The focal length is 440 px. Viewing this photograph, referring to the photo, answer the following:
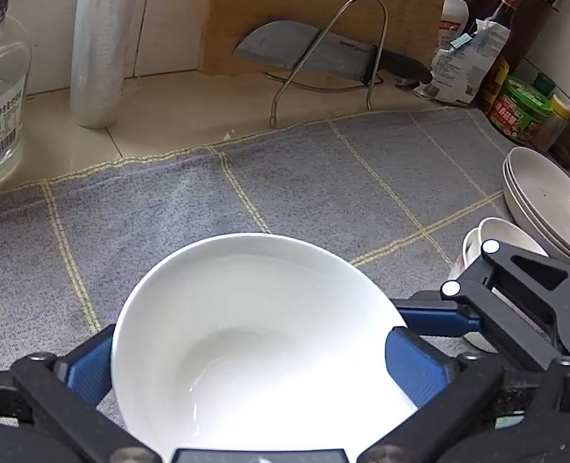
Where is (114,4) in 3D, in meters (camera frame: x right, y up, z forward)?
(-0.120, 0.164, 0.266)

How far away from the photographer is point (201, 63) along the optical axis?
343 millimetres

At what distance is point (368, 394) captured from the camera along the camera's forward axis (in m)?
0.15

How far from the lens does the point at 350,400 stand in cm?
15.2

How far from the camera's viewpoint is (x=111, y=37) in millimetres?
285

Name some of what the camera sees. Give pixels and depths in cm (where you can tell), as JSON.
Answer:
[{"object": "grey mat", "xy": [324, 180], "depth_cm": 39.5}, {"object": "small cup", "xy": [482, 237]}, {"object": "wire rack", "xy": [303, 62]}]

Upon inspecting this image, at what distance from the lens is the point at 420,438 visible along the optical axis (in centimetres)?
6.6

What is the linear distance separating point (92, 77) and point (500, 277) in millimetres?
312

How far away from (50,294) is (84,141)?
0.15m

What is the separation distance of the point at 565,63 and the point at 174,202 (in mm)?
730

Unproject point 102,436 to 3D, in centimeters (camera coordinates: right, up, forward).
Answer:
(-3.1, -3.5, 6.4)

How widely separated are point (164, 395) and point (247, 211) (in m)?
0.22

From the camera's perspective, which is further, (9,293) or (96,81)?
(96,81)

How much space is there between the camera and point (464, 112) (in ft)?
2.00

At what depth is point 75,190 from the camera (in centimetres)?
28.6

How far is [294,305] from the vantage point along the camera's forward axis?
0.17 meters

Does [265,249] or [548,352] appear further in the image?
[265,249]

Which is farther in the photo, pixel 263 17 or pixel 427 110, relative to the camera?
pixel 427 110
